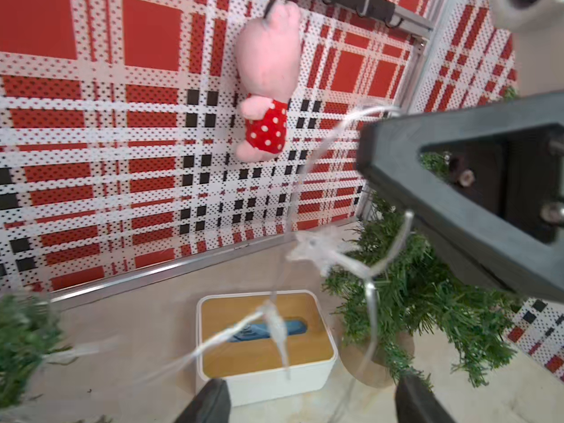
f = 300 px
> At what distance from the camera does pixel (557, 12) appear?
4.5 inches
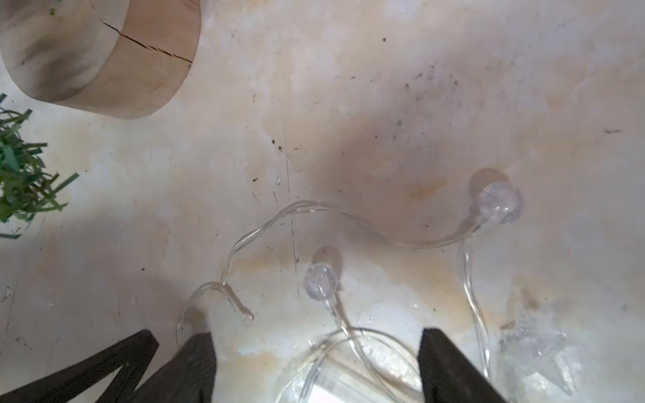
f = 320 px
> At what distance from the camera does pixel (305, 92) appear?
7.0 inches
